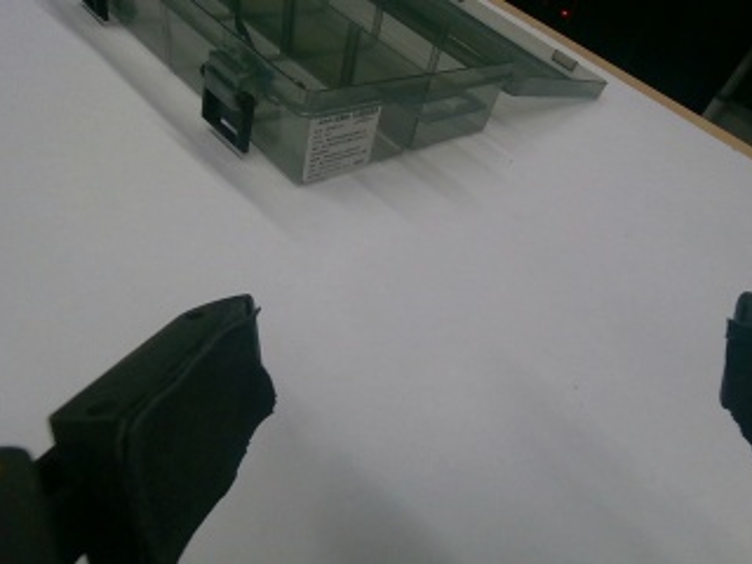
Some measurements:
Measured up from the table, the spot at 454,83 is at 0.038 metres.
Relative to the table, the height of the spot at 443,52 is 0.024 metres.
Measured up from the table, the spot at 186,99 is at 0.000 metres.
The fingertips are 0.051 metres off the table.
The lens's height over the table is 0.129 metres.
